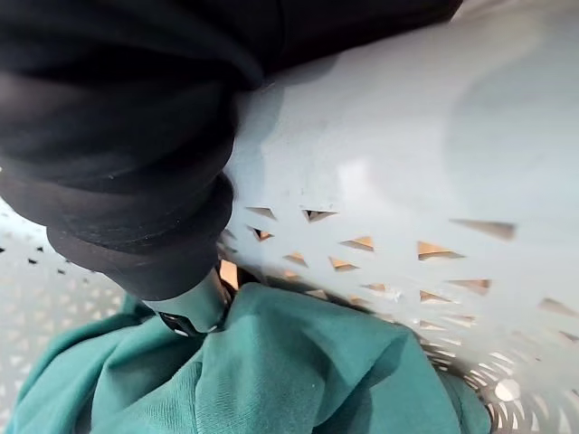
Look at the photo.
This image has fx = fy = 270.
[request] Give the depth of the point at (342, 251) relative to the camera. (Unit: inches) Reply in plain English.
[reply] The range from the camera to the point at (342, 251) is 3.0 inches.
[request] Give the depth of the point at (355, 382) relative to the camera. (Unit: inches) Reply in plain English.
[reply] The range from the camera to the point at (355, 382) is 3.6 inches.
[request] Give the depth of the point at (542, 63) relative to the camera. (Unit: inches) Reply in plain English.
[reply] The range from the camera to the point at (542, 63) is 1.5 inches.
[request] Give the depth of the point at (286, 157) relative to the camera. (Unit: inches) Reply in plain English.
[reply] The range from the camera to the point at (286, 157) is 2.4 inches.
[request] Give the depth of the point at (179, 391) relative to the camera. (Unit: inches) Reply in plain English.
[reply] The range from the camera to the point at (179, 391) is 3.2 inches.
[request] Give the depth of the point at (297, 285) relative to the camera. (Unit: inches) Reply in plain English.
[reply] The range from the camera to the point at (297, 285) is 4.1 inches.
